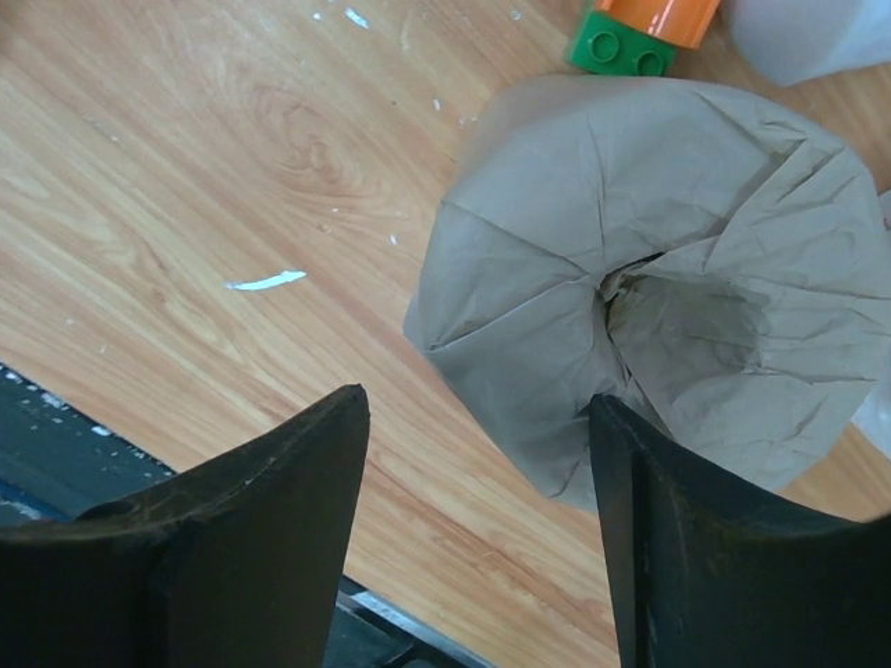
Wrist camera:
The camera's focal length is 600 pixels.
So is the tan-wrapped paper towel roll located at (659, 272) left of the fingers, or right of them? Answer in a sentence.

With the gripper as reference, the tan-wrapped paper towel roll located at (659, 272) sits to the right.

